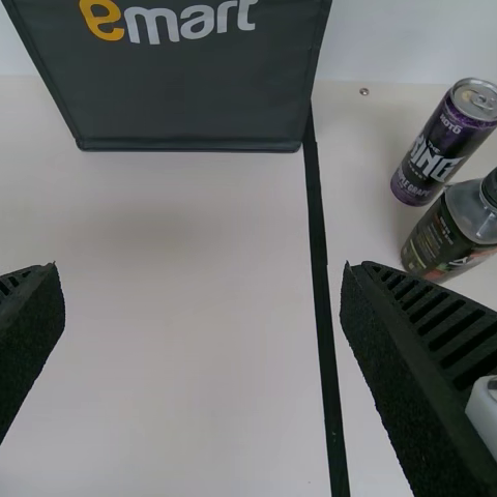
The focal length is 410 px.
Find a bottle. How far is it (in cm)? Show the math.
Pixel: (477, 216)
Endpoints: (448, 186), (491, 254)
Span in pixels = √((491 − 448)² + (254 − 186)²) = 80 px
Real span ≈ 7.3 cm
Distance from the camera = focal length × real span ÷ span in pixels = 410 × 7.3 ÷ 80 = 37.4 cm
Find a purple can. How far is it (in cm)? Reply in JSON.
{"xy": [473, 108], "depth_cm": 37.7}
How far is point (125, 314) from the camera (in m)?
0.44
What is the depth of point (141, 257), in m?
0.47
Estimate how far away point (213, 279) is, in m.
0.46
